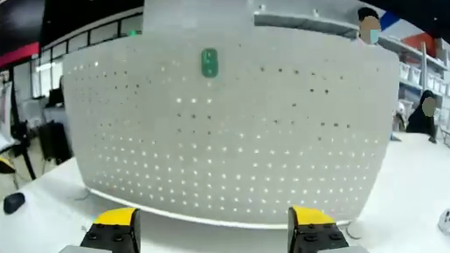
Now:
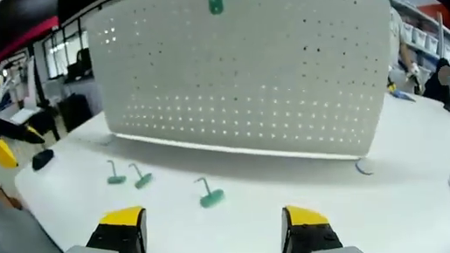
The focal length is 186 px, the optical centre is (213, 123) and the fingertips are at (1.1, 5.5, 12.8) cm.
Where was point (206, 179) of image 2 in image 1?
out of view
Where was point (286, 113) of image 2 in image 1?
[279, 178]
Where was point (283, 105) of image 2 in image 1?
[277, 171]
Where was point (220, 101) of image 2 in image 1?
[206, 165]
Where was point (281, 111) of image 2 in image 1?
[274, 177]
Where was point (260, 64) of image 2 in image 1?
[255, 129]
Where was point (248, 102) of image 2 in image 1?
[238, 167]
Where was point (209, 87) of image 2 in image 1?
[195, 151]
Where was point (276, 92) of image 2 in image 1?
[270, 156]
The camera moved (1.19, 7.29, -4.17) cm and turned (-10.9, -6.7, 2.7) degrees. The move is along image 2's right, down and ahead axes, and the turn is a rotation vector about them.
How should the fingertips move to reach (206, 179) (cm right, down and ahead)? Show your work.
In image 1: out of view, so can't triangulate
Depth ≈ 34.2 cm
Right of the camera ≈ -1.4 cm
Down from the camera ≈ 10.8 cm
From the fingertips = (right, down, depth) - fingertips = (-1.4, 10.8, 34.2) - (1.1, 5.5, 12.8) = (-2.5, 5.3, 21.4) cm
Between the fingers? no
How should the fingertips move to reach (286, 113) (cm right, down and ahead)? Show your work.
In image 1: (279, 178)
Lens distortion: too large to triangulate
Depth ≈ 34.2 cm
Right of the camera ≈ 14.1 cm
Down from the camera ≈ -1.8 cm
From the fingertips = (right, down, depth) - fingertips = (14.1, -1.8, 34.2) - (1.1, 5.5, 12.8) = (13.0, -7.3, 21.4) cm
Between the fingers? no
